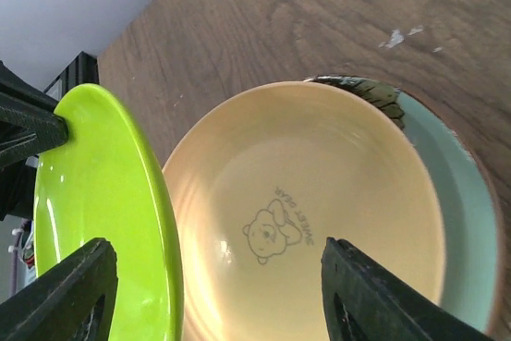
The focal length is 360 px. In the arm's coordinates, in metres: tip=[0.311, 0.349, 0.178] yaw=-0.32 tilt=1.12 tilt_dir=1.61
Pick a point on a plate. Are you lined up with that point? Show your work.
Plate: at (99, 188)
Spot straight below the gripper: (385, 313)
Gap right in the image ≈ -0.090 m
Gap up in the image ≈ 0.050 m
Image right, in the arm's axes = (cos(yaw), sin(yaw)) = (cos(-0.32), sin(-0.32)) = (0.949, -0.315)
Image up, in the arm's axes = (-sin(yaw), cos(yaw)) = (0.315, 0.949)
Move = gap right * image right + gap up * image up = -0.090 * (0.949, -0.315) + 0.050 * (0.315, 0.949) = (-0.070, 0.076) m
Goal = tip + move = (0.311, 0.349) + (-0.070, 0.076) = (0.241, 0.425) m
Length of the move = sqrt((-0.070)^2 + 0.076^2) = 0.103 m
Lined up (within 0.02 m)? 0.103 >= 0.02, so no
